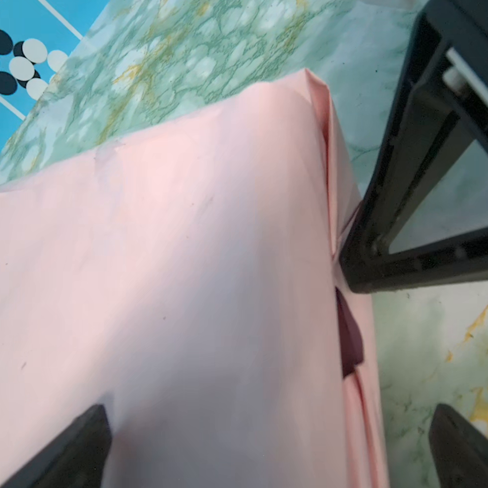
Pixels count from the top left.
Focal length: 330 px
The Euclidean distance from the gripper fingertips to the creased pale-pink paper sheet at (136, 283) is 6.3 centimeters.
